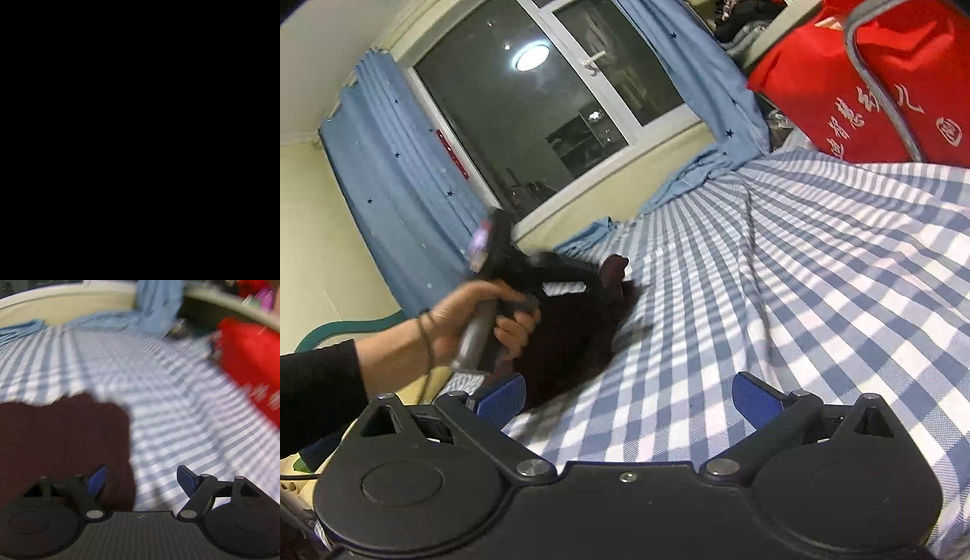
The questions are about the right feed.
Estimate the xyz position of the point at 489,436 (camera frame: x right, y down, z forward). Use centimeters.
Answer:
(-3.3, 3.3, 6.5)

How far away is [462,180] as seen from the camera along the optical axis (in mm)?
1435

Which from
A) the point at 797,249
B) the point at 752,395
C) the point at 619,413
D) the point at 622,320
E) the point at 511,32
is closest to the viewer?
the point at 752,395

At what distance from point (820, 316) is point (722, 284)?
0.168 m

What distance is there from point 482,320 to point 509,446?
10.18 inches

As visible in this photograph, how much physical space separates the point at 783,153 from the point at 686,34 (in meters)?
0.745

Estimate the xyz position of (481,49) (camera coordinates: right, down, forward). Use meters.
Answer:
(-0.878, -1.463, 1.334)

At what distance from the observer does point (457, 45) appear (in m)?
1.309

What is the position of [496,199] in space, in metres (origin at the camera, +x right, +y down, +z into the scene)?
(-0.758, -0.553, 1.679)

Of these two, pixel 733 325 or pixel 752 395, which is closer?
pixel 752 395

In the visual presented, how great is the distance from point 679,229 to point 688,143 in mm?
866

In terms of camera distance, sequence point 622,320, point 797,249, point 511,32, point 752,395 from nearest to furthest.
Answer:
point 752,395 < point 797,249 < point 622,320 < point 511,32

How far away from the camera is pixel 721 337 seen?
0.978ft

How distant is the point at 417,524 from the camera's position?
0.109 ft

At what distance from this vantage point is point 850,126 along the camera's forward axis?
34.7 cm

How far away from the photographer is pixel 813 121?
1.460 feet

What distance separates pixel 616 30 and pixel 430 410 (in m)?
1.849

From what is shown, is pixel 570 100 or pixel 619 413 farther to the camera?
pixel 570 100

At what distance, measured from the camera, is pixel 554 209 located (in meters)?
1.588

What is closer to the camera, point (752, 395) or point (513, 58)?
point (752, 395)

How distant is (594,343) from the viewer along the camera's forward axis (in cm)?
46.0

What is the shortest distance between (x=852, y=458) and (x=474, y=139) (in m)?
2.029

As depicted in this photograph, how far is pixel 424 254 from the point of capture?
160.7 cm
